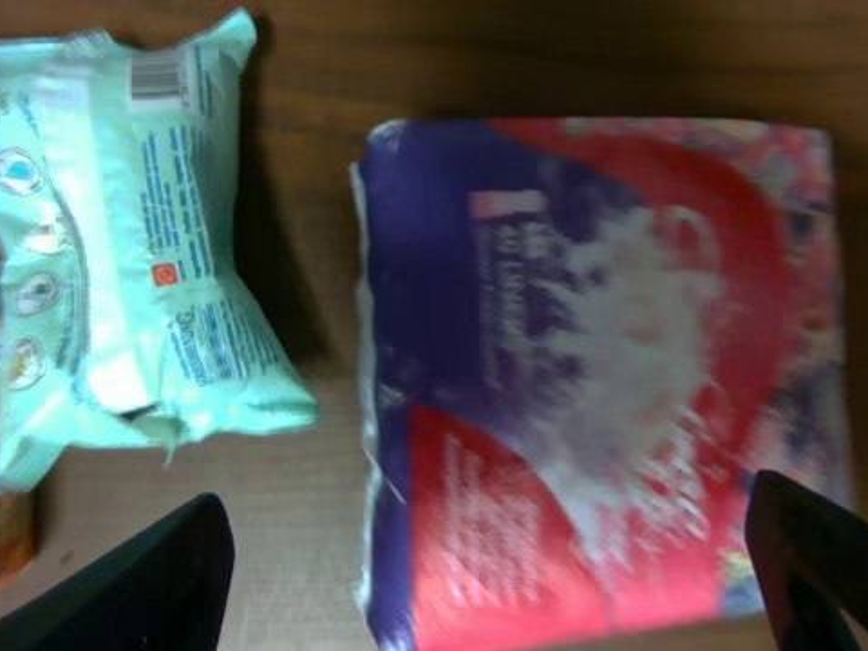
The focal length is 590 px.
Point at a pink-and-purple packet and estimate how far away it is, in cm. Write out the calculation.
Pixel: (601, 288)
Opposite edges: (364, 386), (839, 378)
Apparent size = √((839 − 364)² + (386 − 378)²) = 475 px
Real size ≈ 12.1 cm
Distance from the camera = focal length × real size ÷ apparent size = 590 × 12.1 ÷ 475 = 15.0 cm
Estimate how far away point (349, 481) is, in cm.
18.4
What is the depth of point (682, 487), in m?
0.14
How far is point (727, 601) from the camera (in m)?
0.14
